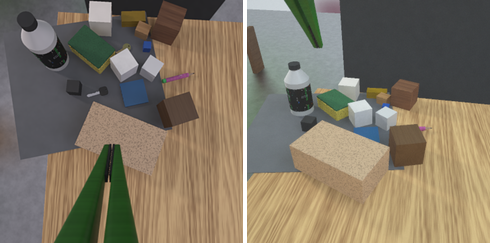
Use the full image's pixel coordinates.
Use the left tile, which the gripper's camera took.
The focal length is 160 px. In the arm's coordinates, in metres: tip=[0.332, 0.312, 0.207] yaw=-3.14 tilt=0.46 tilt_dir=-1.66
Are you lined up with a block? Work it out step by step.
Block: pixel (74, 87)
Where the gripper would land: (114, 141)
Offset right in the image ~ -0.101 m
Offset up in the image ~ 0.130 m
Image right, in the arm's axes = (cos(yaw), sin(yaw)) = (cos(-3.14), sin(-3.14)) = (-1.000, -0.002)
Image up, in the arm's axes = (-sin(yaw), cos(yaw)) = (0.002, -1.000)
Move = offset right * image right + offset up * image up = -0.101 * (-1.000, -0.002) + 0.130 * (0.002, -1.000) = (0.101, -0.130) m
Target = tip + move = (0.332, 0.312) + (0.101, -0.130) = (0.433, 0.182) m
Distance to move = sqrt(0.101**2 + (-0.130)**2) = 0.165 m
Lined up (within 0.02 m)? 0.165 >= 0.02, so no
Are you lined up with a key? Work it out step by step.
Key: pixel (101, 92)
Where the gripper would land: (114, 141)
Offset right in the image ~ -0.037 m
Offset up in the image ~ 0.127 m
Image right, in the arm's axes = (cos(yaw), sin(yaw)) = (cos(-3.14), sin(-3.14)) = (-1.000, -0.002)
Image up, in the arm's axes = (-sin(yaw), cos(yaw)) = (0.002, -1.000)
Move = offset right * image right + offset up * image up = -0.037 * (-1.000, -0.002) + 0.127 * (0.002, -1.000) = (0.037, -0.127) m
Target = tip + move = (0.332, 0.312) + (0.037, -0.127) = (0.369, 0.185) m
Distance to move = sqrt(0.037**2 + (-0.127)**2) = 0.132 m
Lined up (within 0.02 m)? 0.132 >= 0.02, so no
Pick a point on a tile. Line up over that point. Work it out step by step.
Tile: pixel (133, 92)
Where the gripper would land: (114, 141)
Offset right in the image ~ 0.049 m
Offset up in the image ~ 0.125 m
Image right, in the arm's axes = (cos(yaw), sin(yaw)) = (cos(-3.14), sin(-3.14)) = (-1.000, -0.002)
Image up, in the arm's axes = (-sin(yaw), cos(yaw)) = (0.002, -1.000)
Move = offset right * image right + offset up * image up = 0.049 * (-1.000, -0.002) + 0.125 * (0.002, -1.000) = (-0.049, -0.125) m
Target = tip + move = (0.332, 0.312) + (-0.049, -0.125) = (0.283, 0.187) m
Distance to move = sqrt((-0.049)**2 + (-0.125)**2) = 0.134 m
Lined up before moving (within 0.02 m)? 0.134 >= 0.02, so no
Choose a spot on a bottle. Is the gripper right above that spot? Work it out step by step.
Bottle: pixel (43, 41)
Where the gripper would land: (114, 141)
Offset right in the image ~ -0.142 m
Offset up in the image ~ 0.196 m
Image right, in the arm's axes = (cos(yaw), sin(yaw)) = (cos(-3.14), sin(-3.14)) = (-1.000, -0.002)
Image up, in the arm's axes = (-sin(yaw), cos(yaw)) = (0.002, -1.000)
Move = offset right * image right + offset up * image up = -0.142 * (-1.000, -0.002) + 0.196 * (0.002, -1.000) = (0.142, -0.196) m
Target = tip + move = (0.332, 0.312) + (0.142, -0.196) = (0.474, 0.116) m
Distance to move = sqrt(0.142**2 + (-0.196)**2) = 0.242 m
Lined up (within 0.02 m)? 0.242 >= 0.02, so no
